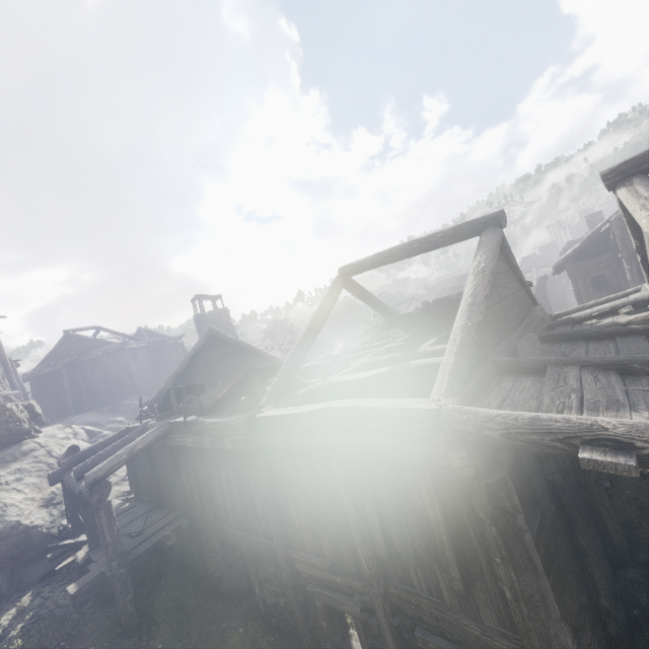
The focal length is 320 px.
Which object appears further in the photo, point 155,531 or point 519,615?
point 155,531

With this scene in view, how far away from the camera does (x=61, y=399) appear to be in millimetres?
32062

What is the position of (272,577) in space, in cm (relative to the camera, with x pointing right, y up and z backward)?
(-122, -590, -757)

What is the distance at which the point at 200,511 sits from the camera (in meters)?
9.70

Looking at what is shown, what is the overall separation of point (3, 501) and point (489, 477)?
58.2 ft

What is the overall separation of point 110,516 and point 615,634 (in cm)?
1121

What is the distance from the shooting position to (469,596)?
439 centimetres

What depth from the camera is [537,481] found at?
5414 millimetres

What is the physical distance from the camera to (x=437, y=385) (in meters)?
4.74

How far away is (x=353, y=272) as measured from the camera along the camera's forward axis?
1045 centimetres

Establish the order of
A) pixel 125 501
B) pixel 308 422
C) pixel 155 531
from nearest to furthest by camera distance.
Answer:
1. pixel 308 422
2. pixel 155 531
3. pixel 125 501

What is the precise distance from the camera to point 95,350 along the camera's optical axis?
108ft

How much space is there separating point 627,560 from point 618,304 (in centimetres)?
580

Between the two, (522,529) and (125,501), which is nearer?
(522,529)

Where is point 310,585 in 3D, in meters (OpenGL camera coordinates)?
(-0.28, -5.33, -6.62)

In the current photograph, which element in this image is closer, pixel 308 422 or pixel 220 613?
pixel 308 422

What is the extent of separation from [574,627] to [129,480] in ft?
55.1

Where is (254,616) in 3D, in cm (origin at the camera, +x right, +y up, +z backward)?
(-173, -714, -795)

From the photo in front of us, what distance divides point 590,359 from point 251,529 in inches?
313

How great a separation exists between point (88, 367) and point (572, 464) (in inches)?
1534

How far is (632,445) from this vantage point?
3014 mm

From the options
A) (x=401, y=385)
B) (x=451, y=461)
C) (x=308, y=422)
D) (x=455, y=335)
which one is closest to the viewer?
(x=451, y=461)

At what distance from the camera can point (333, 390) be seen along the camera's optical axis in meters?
8.60
